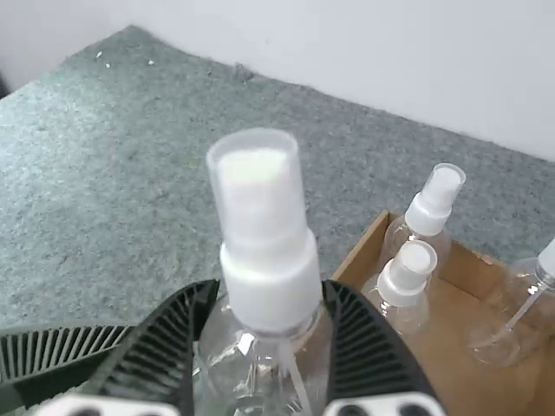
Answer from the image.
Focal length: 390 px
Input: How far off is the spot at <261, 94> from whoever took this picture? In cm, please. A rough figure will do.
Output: 56
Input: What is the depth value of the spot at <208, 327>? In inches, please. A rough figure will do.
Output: 4
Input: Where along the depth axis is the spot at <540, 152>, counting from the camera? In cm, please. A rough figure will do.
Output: 45
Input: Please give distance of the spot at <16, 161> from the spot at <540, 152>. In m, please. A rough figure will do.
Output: 0.64
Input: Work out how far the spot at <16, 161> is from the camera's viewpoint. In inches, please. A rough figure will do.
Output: 20
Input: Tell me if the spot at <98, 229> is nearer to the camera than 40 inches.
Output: yes
